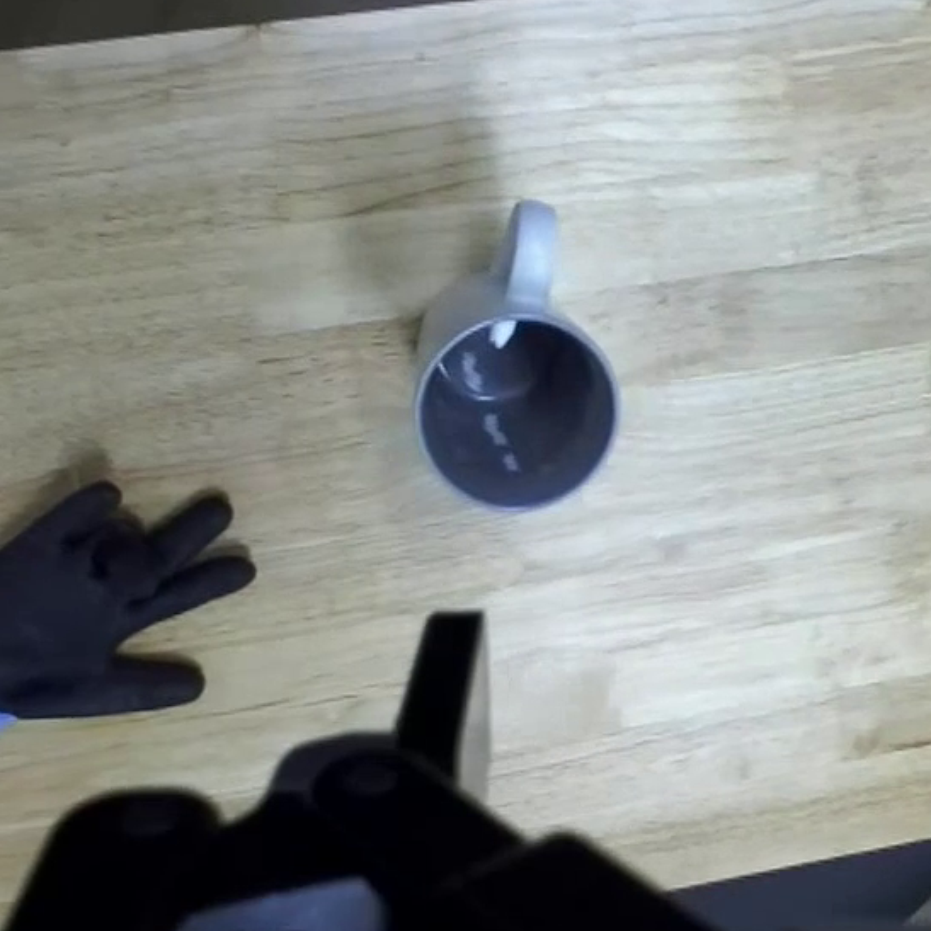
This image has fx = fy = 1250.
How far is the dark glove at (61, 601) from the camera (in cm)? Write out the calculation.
Actual span ≈ 10.9 cm
Edges: (14, 539), (143, 710)
Apparent span = √((143 - 14)² + (710 - 539)²) = 214 px
Distance = focal length · actual span / apparent span = 1250 · 10.9 / 214 = 63.7 cm
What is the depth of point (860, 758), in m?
0.754
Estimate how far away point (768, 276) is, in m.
0.630
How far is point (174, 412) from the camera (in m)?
0.606
